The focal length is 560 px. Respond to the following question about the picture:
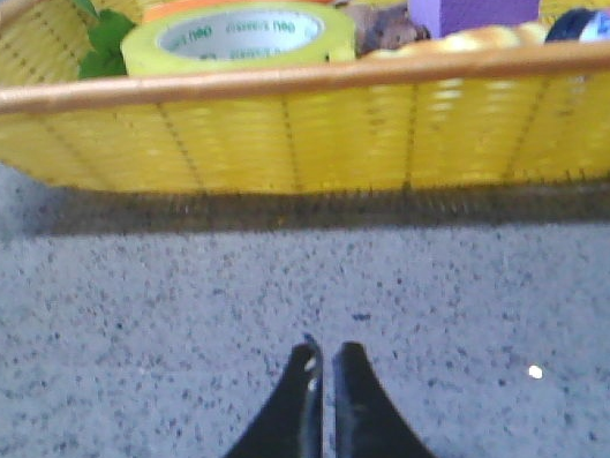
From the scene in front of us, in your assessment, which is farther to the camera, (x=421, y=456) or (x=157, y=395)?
(x=157, y=395)

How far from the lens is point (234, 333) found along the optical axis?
196 mm

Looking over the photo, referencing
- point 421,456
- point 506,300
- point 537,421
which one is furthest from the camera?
point 506,300

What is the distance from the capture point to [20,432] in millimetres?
172

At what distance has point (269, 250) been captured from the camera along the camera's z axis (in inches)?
9.12

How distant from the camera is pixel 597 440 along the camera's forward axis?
0.153 metres

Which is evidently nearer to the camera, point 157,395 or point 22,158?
point 157,395

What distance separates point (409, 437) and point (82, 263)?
7.45 inches

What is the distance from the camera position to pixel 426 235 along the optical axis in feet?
0.755

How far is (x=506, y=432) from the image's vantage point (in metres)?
0.157

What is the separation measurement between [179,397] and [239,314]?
38 mm

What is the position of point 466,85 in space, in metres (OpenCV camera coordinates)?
(0.054, -0.048, 0.188)

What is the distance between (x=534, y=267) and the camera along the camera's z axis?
0.210 m

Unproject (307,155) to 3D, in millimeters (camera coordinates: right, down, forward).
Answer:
(1, -30, 226)

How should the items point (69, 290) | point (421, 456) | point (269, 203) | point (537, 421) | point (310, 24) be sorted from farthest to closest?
point (310, 24) → point (269, 203) → point (69, 290) → point (537, 421) → point (421, 456)

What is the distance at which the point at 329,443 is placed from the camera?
3.54 inches

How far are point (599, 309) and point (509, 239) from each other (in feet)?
0.148

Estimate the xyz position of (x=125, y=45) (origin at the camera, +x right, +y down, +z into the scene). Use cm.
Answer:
(-8.6, -8.7, 27.4)

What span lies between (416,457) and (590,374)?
0.121 m

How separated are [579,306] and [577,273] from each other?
0.057 feet

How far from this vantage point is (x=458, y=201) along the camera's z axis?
248 mm

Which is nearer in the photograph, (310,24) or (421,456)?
(421,456)

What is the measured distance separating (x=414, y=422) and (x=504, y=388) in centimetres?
3.0
